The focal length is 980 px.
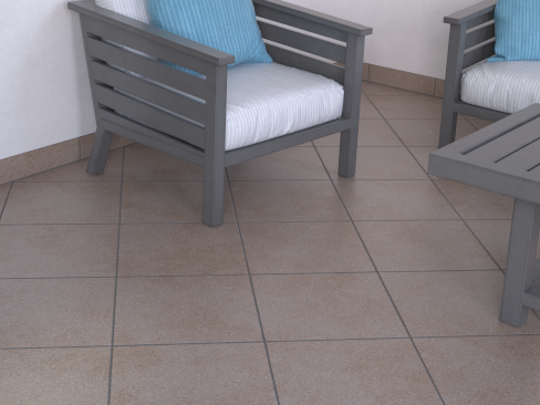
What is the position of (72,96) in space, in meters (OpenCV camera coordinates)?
(-0.76, -0.41, 3.77)

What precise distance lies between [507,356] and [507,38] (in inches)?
70.4

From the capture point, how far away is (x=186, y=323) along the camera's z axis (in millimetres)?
2723

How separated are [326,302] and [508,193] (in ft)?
2.08

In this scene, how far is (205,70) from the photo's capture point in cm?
316

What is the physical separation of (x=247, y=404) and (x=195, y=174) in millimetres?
1556

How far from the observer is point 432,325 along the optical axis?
109 inches

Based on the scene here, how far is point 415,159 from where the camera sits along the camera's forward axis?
13.3ft

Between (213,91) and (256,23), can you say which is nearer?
(213,91)

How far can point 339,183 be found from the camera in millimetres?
3775

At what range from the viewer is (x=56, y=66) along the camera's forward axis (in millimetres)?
3664

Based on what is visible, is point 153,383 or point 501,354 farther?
point 501,354

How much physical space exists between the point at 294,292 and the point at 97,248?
0.67m

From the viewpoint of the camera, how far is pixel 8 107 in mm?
3538

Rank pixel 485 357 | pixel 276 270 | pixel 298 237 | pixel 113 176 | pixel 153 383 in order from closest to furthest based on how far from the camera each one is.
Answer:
pixel 153 383, pixel 485 357, pixel 276 270, pixel 298 237, pixel 113 176

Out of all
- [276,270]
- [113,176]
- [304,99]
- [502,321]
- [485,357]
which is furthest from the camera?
[113,176]

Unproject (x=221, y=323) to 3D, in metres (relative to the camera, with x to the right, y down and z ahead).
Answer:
(-0.13, 0.33, 2.73)

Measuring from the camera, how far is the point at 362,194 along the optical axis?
3677 millimetres

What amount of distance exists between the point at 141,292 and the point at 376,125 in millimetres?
1922

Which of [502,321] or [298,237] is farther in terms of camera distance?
[298,237]

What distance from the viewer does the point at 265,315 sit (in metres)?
2.78

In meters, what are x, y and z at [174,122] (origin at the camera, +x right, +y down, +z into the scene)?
(-0.33, -0.27, 3.33)

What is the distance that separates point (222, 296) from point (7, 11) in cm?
134
